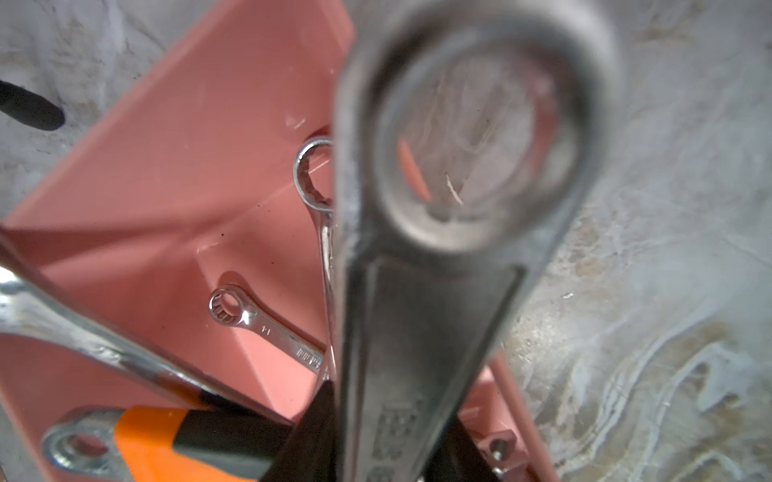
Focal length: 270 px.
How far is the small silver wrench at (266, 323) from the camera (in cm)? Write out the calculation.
True span: about 7.2 cm
Edges: (211, 295), (322, 353)
Span in pixels = sqrt((322 - 211)^2 + (353 - 295)^2) = 125 px
Depth = focal length * true span / span in pixels = 270 * 7.2 / 125 = 15.6 cm
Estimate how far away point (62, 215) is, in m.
0.086
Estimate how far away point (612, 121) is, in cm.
10.7
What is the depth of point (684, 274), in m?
0.110
